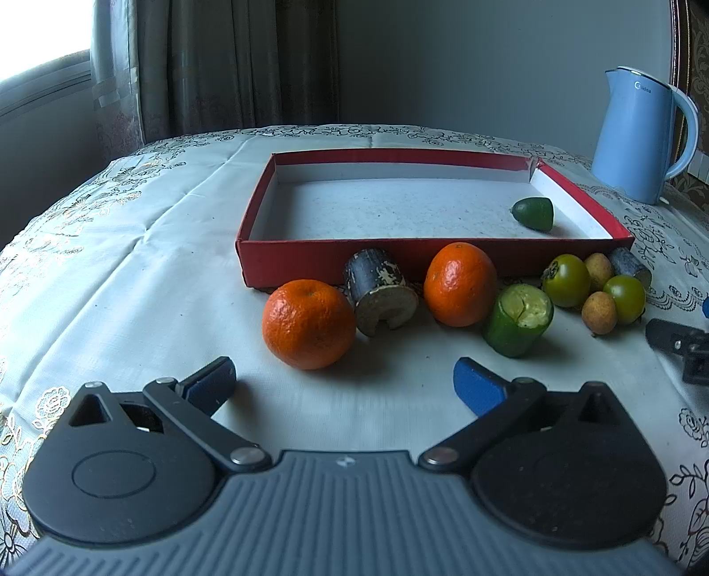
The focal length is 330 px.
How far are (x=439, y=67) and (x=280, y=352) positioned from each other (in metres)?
1.197

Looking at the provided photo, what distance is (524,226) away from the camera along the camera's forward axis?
27.2cm

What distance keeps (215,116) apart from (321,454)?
0.878 metres

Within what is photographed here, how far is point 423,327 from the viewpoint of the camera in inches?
7.02

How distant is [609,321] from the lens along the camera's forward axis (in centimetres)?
15.5

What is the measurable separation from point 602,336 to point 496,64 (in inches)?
43.66

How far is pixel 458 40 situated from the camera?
87.1cm

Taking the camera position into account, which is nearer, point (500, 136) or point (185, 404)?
point (185, 404)

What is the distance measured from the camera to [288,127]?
1.879ft

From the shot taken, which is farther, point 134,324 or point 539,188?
point 539,188

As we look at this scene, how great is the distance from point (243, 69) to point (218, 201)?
68.6cm

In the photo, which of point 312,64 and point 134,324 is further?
point 312,64

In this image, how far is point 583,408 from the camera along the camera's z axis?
2.74 inches

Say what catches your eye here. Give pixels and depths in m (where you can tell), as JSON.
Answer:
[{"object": "red box", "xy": [309, 264], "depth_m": 0.196}, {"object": "blue kettle", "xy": [640, 132]}]

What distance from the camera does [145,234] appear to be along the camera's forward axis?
260 mm

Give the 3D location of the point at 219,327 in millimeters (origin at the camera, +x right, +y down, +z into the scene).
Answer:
(-72, 25, 177)

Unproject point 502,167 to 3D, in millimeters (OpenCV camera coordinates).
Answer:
(188, -138, 347)

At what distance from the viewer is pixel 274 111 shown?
35.37 inches
